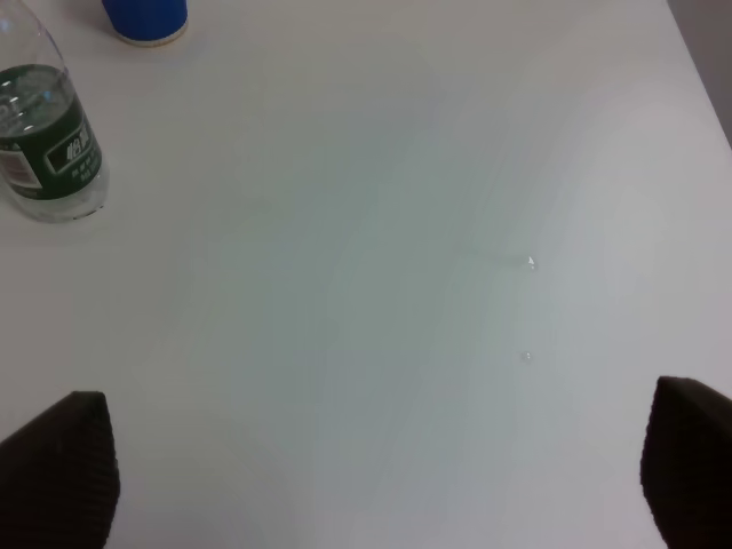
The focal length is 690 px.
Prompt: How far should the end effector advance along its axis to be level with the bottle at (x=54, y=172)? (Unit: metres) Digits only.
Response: 0.296

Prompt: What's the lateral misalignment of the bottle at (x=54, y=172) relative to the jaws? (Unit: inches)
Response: 7.2 to the left

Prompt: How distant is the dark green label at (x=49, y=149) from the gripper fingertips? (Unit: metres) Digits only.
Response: 0.340

